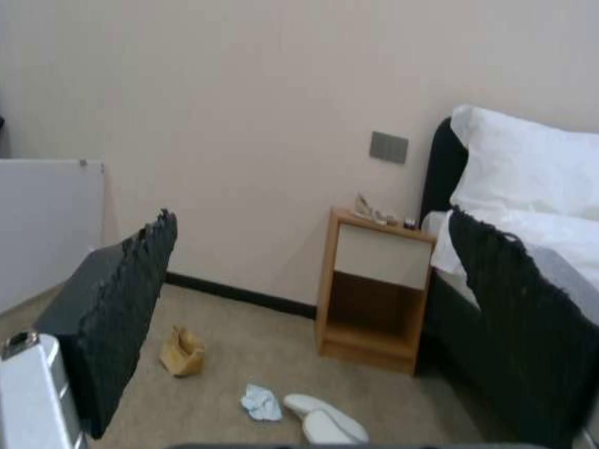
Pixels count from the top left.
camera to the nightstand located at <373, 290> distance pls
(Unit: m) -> 1.55
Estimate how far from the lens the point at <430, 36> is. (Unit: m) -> 1.51
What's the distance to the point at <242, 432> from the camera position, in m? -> 0.91
